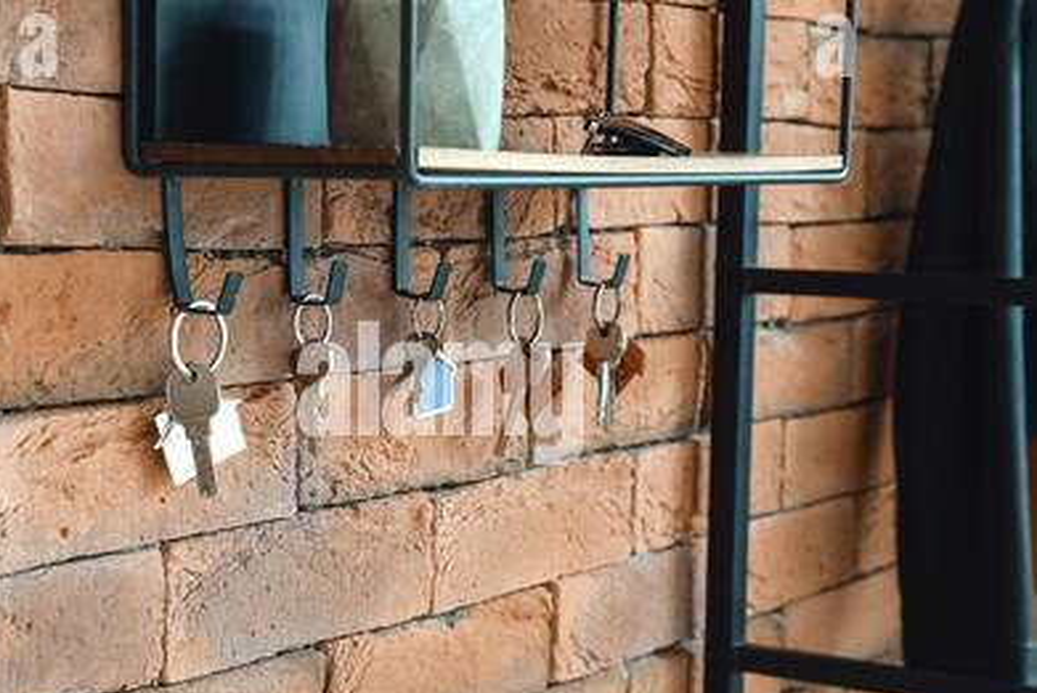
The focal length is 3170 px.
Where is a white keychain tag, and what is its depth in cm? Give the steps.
Location: (218, 439)
Edge pixels: (165, 458), (240, 426)
Size in the image = √((240 − 165)² + (458 − 426)²) = 82 px
Physical size ≈ 3.6 cm
Depth = focal length × physical size ÷ size in the image = 3170 × 3.6 ÷ 82 = 139.2 cm
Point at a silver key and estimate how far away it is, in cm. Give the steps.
Location: (197, 420)
Edge pixels: (189, 367), (208, 497)
Size in the image = √((208 − 189)² + (497 − 367)²) = 131 px
Physical size ≈ 5.8 cm
Depth = focal length × physical size ÷ size in the image = 3170 × 5.8 ÷ 131 = 140.4 cm
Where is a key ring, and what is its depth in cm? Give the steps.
Location: (179, 333)
Edge pixels: (189, 381), (205, 301)
Size in the image = √((205 − 189)² + (381 − 301)²) = 82 px
Physical size ≈ 3.6 cm
Depth = focal length × physical size ÷ size in the image = 3170 × 3.6 ÷ 82 = 139.2 cm
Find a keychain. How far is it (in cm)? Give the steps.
Location: (200, 412)
Edge pixels: (200, 301), (205, 497)
Size in the image = √((205 − 200)² + (497 − 301)²) = 196 px
Physical size ≈ 8.8 cm
Depth = focal length × physical size ÷ size in the image = 3170 × 8.8 ÷ 196 = 142.3 cm
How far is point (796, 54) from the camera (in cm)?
186.8
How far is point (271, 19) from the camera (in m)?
1.47
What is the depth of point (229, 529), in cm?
148.9
